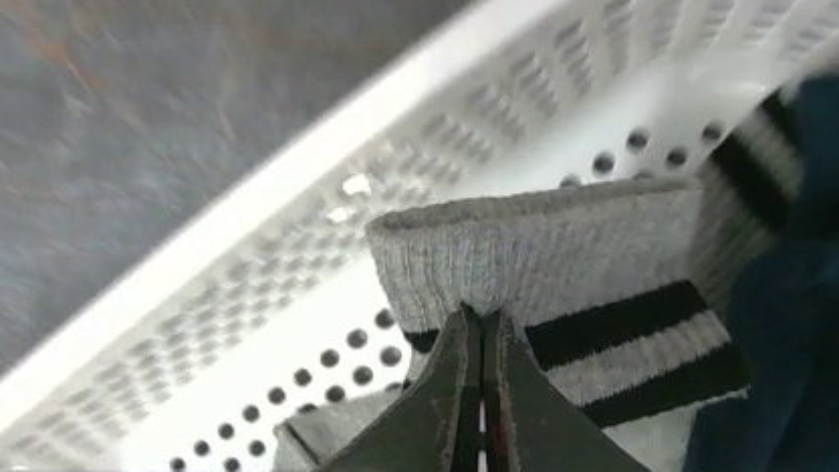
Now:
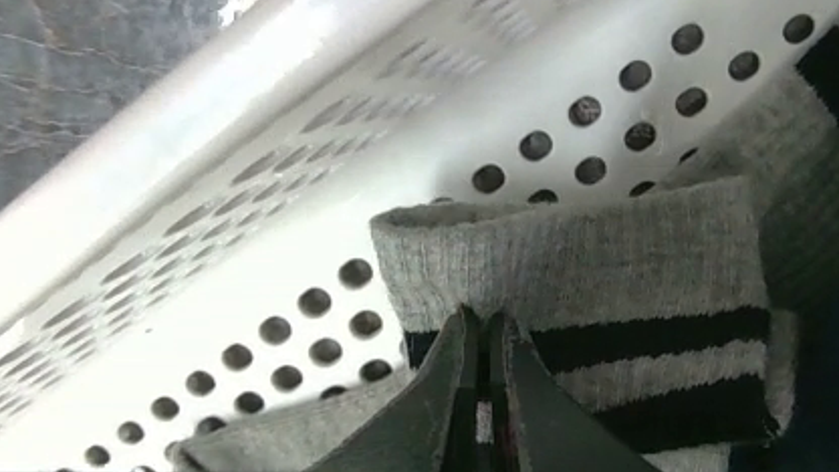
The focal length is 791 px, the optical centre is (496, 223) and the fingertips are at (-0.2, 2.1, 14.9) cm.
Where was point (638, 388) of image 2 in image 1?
[620, 375]
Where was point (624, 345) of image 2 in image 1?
[606, 332]
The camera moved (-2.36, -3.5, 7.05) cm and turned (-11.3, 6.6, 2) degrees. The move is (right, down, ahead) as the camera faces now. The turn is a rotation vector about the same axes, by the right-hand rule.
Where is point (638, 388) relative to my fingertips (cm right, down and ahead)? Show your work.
In image 1: (620, 375)
Lens distortion: small
Corrected for the turn = (620, 375) rotated by (11.3, -6.6, -2) degrees = (529, 214)
Shift in y = 214 − 388 = -174 px
Pixels from centre = 214 − 223 = -9 px
Depth = (focal length × move down − pixels from centre × move ahead) / shift = (791 × (-3.5) − (-9) × 7.05) / (-174) = (-2768.5 − (-63.45)) / (-174) = -2705.05 / (-174) = 15.5 cm
Right of the camera = (x − centre x) × depth / focal length = (638 − 496) × 15.5 / 791 = 2.8 cm
Down from the camera = (y − centre y) × depth / focal length = (388 − 223) × 15.5 / 791 = 3.2 cm
Offset = (right, down, depth) − fingertips = (2.8, 3.2, 15.5) − (-0.2, 2.1, 14.9) = (3.0, 1.1, 0.6) cm
Between the fingers? maybe
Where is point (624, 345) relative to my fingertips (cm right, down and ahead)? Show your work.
In image 1: (606, 332)
Lens distortion: small
Corrected for the turn = (606, 332) rotated by (11.3, -6.6, -2) degrees = (514, 173)
Shift in y = 173 − 345 = -172 px
Pixels from centre = 173 − 223 = -50 px
Depth = (focal length × move down − pixels from centre × move ahead) / shift = (791 × (-3.5) − (-50) × 7.05) / (-172) = (-2768.5 − (-352.5)) / (-172) = -2416 / (-172) = 14.0 cm
Right of the camera = (x − centre x) × depth / focal length = (624 − 496) × 14.0 / 791 = 2.3 cm
Down from the camera = (y − centre y) × depth / focal length = (345 − 223) × 14.0 / 791 = 2.2 cm
Offset = (right, down, depth) − fingertips = (2.3, 2.2, 14.0) − (-0.2, 2.1, 14.9) = (2.5, 0.1, -0.9) cm
Between the fingers? maybe
